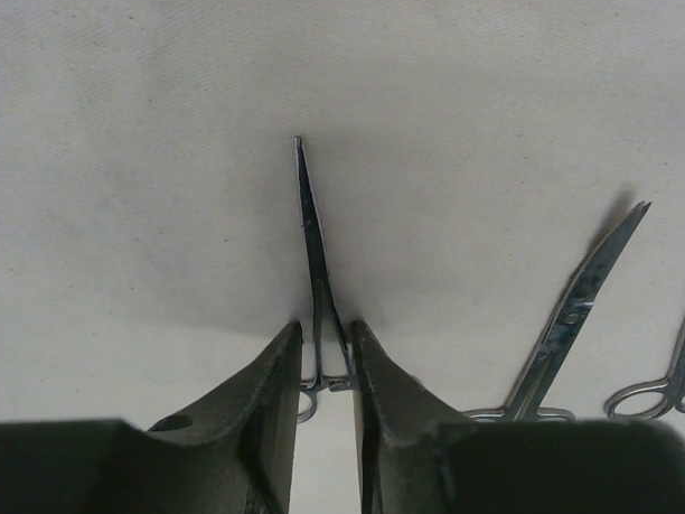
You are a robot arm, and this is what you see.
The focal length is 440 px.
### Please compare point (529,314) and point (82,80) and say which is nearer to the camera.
Point (82,80) is closer.

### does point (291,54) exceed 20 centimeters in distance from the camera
No.

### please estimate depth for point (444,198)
It's 11.2 centimeters away.

